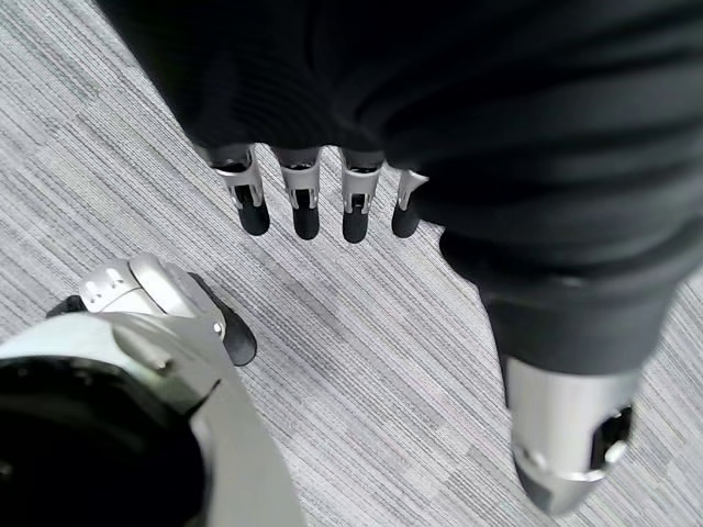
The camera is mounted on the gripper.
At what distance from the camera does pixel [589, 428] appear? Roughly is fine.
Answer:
Looks like 7 centimeters.
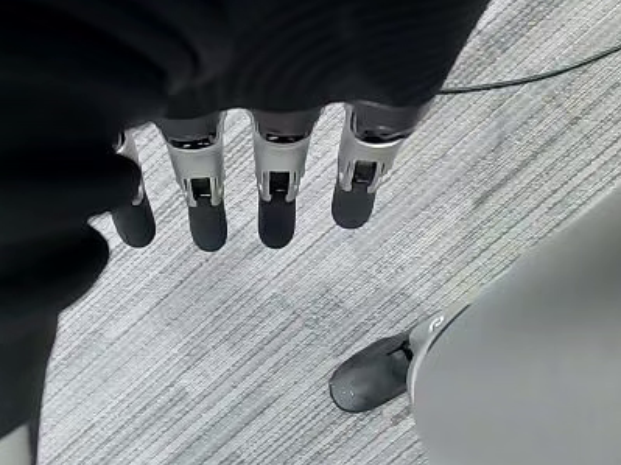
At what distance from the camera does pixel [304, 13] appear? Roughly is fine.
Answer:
Looks like 8 centimeters.
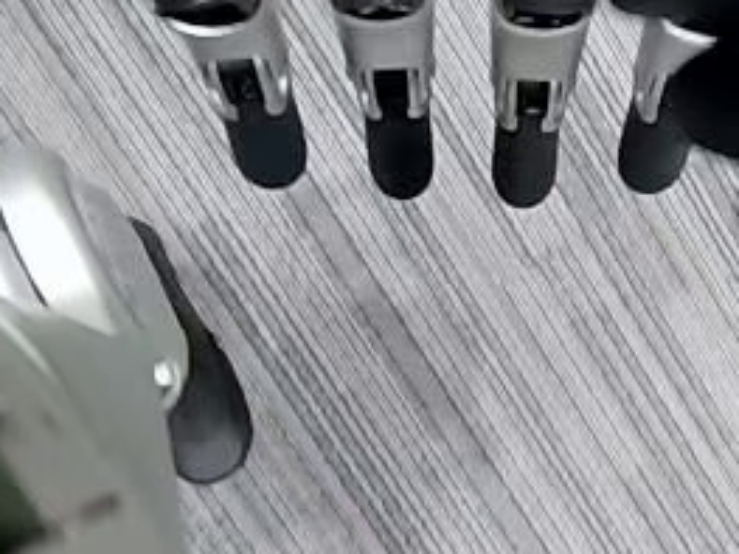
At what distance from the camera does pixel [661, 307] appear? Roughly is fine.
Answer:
Looks like 57 centimeters.
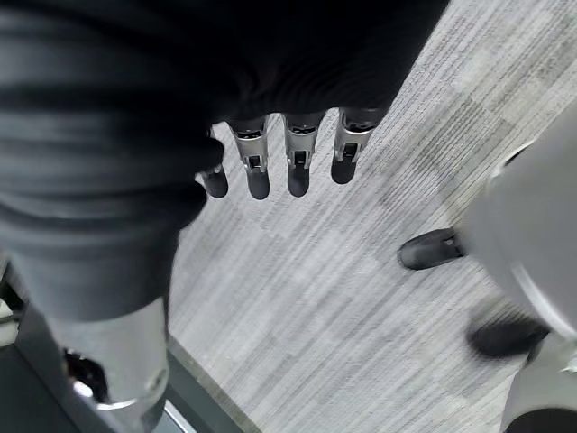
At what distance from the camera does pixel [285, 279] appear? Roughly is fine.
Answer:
Looks like 66 centimeters.
